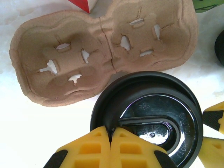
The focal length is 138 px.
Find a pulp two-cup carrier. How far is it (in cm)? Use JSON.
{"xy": [70, 66], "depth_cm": 19.9}
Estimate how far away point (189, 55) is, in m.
0.166
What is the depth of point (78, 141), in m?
0.072
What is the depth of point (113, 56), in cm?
16.2
